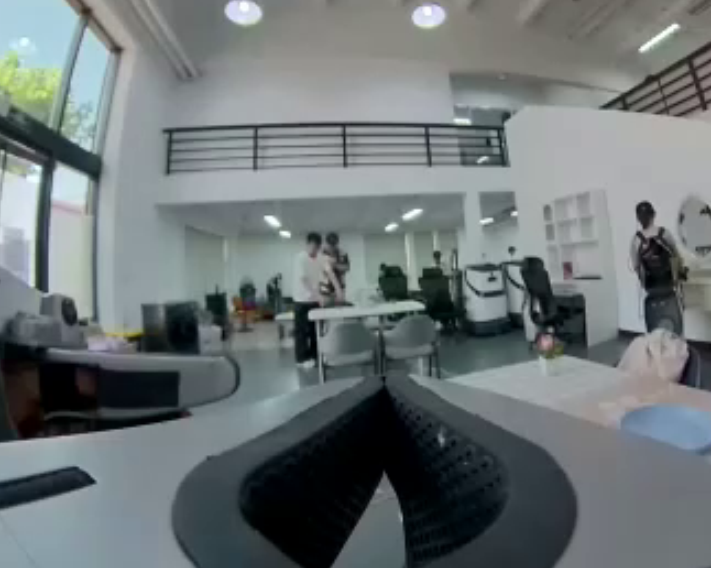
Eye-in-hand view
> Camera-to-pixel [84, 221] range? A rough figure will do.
About 12ft
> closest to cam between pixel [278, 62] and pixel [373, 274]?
Pixel [278, 62]
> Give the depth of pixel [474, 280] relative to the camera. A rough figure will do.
About 15ft
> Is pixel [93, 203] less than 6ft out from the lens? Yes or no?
No
